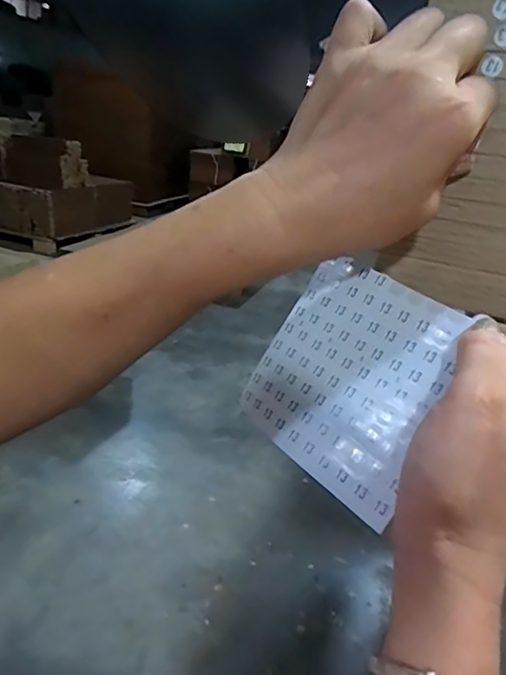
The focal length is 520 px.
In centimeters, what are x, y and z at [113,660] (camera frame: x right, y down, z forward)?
(-26.8, 61.8, 98.9)

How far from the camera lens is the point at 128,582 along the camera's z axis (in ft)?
3.91

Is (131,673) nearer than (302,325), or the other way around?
(302,325)

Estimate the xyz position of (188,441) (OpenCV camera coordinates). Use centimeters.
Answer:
(-21.6, 34.8, 174.0)

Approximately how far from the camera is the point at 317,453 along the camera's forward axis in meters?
0.27

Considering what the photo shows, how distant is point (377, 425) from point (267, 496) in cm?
123.9

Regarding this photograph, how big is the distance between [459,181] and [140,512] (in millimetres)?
1314

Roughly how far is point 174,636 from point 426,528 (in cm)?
106.4

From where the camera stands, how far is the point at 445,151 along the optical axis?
0.23 metres

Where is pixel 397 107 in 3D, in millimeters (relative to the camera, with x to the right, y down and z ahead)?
(61, -98, 225)

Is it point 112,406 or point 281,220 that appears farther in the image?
point 112,406

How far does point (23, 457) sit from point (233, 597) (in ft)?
2.77

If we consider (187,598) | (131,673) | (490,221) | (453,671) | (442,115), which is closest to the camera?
(453,671)

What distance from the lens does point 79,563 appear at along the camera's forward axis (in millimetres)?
1221

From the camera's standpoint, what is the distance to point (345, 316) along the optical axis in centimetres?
29.6

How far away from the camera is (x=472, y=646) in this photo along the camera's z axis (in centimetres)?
18.1

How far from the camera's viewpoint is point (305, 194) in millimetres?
231

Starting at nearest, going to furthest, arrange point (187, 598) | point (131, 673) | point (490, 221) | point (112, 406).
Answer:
point (490, 221) → point (131, 673) → point (187, 598) → point (112, 406)

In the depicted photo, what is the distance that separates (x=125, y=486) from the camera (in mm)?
1499

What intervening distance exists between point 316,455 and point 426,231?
0.15 metres

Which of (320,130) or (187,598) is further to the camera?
(187,598)

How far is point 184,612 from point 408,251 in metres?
1.07

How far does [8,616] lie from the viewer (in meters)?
1.08
